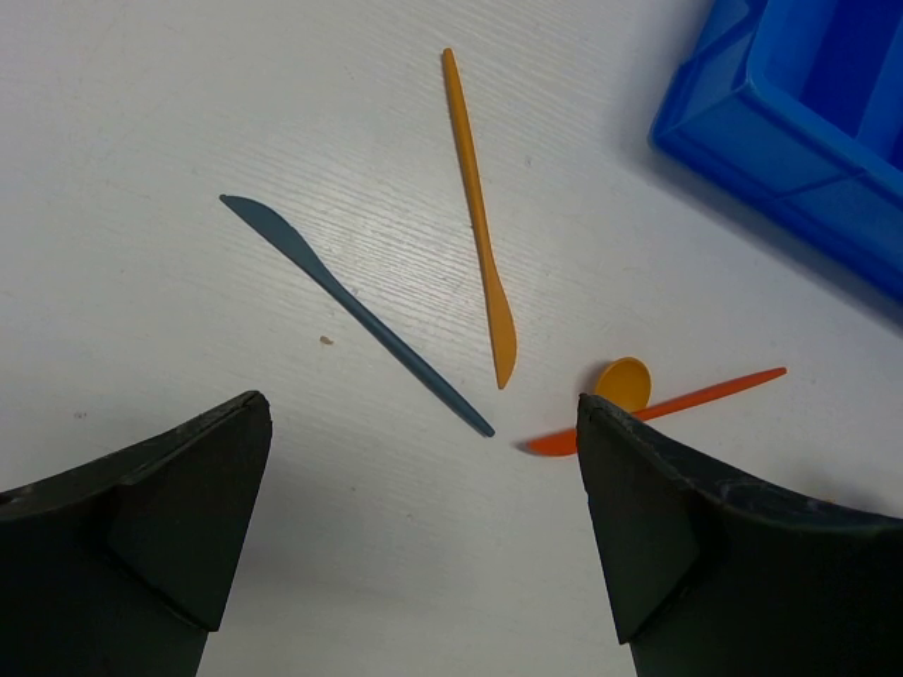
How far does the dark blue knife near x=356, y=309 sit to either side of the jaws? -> Left: 4 cm.
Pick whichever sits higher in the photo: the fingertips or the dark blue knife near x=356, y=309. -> The dark blue knife near x=356, y=309.
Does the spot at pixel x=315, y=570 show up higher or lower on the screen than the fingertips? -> Lower.
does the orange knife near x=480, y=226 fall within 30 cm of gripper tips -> Yes.
